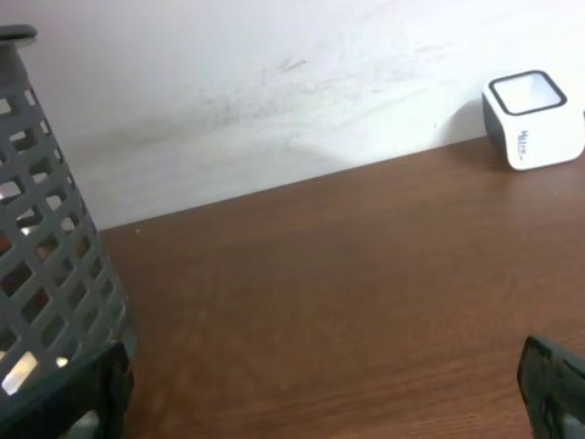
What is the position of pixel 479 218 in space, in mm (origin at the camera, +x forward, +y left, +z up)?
(413, -204, 1)

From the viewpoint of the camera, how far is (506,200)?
0.427 meters

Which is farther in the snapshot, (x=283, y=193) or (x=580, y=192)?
(x=283, y=193)

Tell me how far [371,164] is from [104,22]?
0.426 m

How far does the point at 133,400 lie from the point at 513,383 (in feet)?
0.986

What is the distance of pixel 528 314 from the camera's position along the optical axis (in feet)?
0.955

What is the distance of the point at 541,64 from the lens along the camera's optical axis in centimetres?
52.9

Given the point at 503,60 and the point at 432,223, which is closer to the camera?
the point at 432,223

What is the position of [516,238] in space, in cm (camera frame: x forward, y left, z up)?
(36.9, -22.0, -1.9)

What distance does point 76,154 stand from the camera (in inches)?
25.85

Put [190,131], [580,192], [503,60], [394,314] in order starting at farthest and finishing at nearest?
[190,131] > [503,60] > [580,192] > [394,314]

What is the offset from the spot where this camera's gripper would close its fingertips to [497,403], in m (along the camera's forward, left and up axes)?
(0.147, -0.124, -0.084)

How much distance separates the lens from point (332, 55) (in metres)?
0.552

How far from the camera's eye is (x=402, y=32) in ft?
1.732

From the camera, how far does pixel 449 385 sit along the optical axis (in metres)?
0.263

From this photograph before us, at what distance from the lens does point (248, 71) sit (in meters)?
0.572

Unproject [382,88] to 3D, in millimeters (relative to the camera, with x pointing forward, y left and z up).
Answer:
(568, -131, 191)

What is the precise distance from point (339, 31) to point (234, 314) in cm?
39.5

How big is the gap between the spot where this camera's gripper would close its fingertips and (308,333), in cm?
26.3

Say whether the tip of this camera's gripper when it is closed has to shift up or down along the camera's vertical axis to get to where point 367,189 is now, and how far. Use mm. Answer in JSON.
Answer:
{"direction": "up", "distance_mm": 76}

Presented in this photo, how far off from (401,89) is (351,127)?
9.1 centimetres

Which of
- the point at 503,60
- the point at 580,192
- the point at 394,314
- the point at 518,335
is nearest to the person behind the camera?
the point at 518,335

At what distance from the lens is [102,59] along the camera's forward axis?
1.913ft

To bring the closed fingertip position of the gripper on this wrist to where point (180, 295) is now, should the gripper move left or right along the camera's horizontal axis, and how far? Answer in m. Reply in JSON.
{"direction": "left", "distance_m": 0.133}

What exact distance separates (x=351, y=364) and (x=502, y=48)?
1.580 feet

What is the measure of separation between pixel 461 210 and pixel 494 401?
241mm

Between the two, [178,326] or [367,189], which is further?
[367,189]
